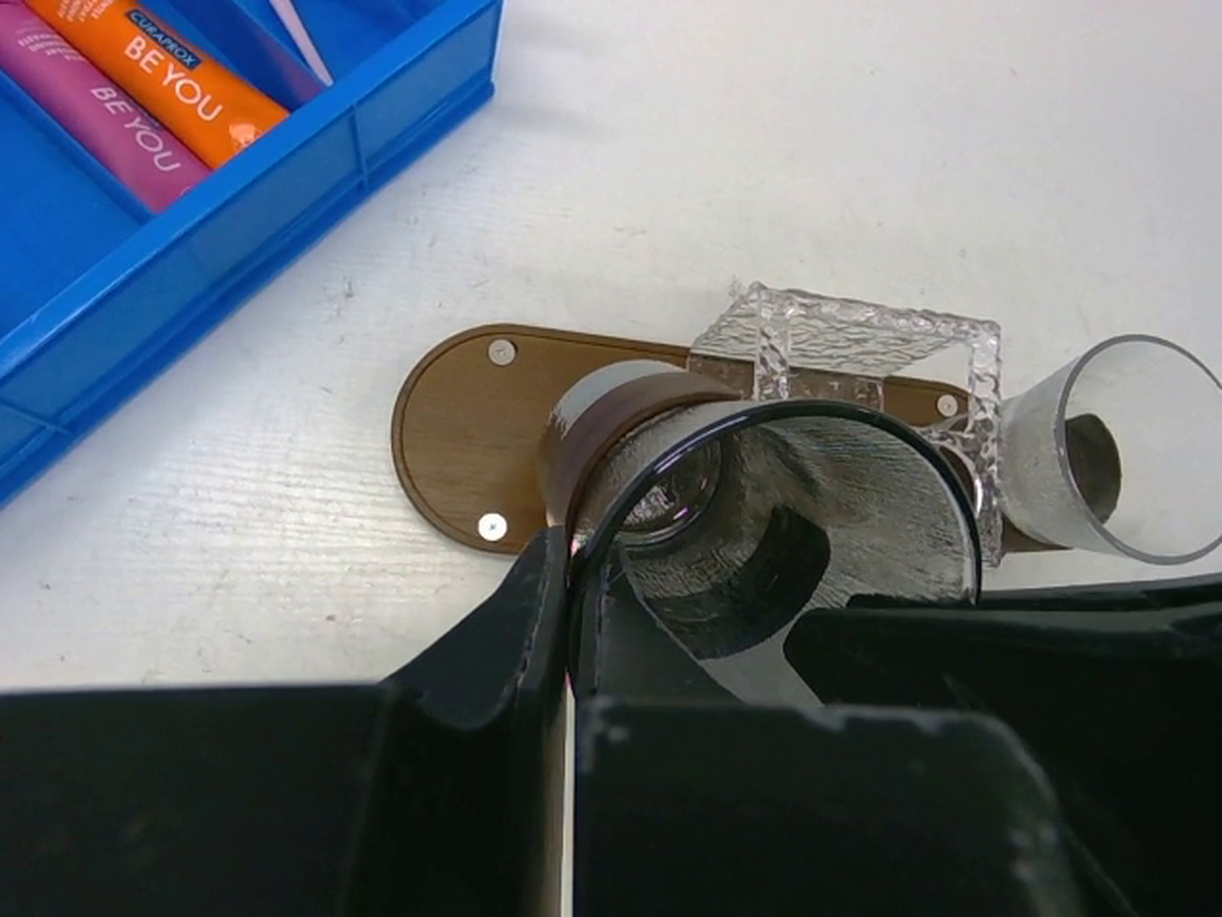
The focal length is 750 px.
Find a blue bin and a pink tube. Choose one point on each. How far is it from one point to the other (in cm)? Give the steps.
Blue bin: pixel (111, 287), depth ≈ 24.3 cm
Pink tube: pixel (142, 153), depth ≈ 30.3 cm
Gap in the image plane ≈ 7.5 cm
Depth gap = 30.3 - 24.3 = 6.0 cm
Total distance = √(gap in the image plane² + depth gap²) = √(7.5² + 6.0²) = 9.6 cm
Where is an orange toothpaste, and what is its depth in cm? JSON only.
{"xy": [210, 109], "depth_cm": 31.9}
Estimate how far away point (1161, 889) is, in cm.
10.8
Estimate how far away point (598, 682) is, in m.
0.078
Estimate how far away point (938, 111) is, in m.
0.439
